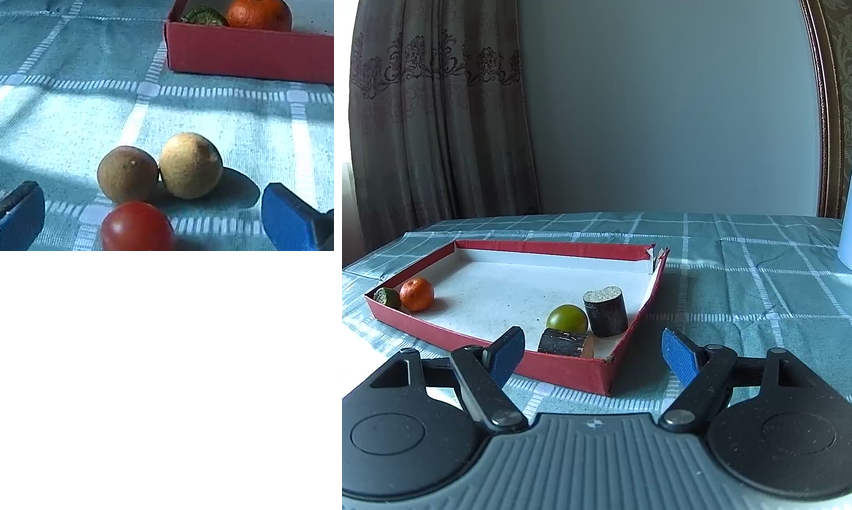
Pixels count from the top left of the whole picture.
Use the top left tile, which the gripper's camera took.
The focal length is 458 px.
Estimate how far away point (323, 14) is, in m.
0.352
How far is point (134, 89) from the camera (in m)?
0.276
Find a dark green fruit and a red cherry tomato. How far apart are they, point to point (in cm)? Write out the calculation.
Dark green fruit: at (204, 16), depth ~ 28.4 cm
Red cherry tomato: at (137, 238), depth ~ 15.0 cm
Gap across the image ~ 10.1 cm
Depth gap = 28.4 - 15.0 = 13.4 cm
Straight-line distance = sqrt(gap across the image**2 + depth gap**2) = sqrt(10.1**2 + 13.4**2) = 16.8 cm
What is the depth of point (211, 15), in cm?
28.3
